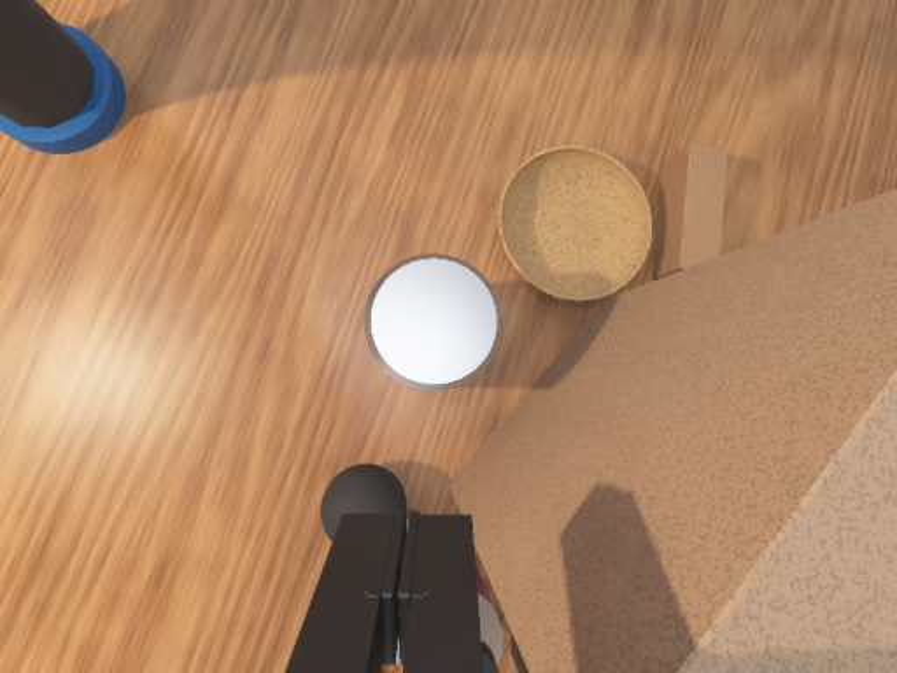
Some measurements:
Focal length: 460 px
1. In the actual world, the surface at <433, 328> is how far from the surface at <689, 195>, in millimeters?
233
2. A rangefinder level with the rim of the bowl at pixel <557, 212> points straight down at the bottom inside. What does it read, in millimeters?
27
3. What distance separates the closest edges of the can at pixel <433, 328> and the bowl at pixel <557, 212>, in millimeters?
43
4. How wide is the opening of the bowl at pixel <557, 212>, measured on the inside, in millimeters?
113
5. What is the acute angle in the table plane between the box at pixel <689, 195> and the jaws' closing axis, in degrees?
83
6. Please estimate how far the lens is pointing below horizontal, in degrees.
82
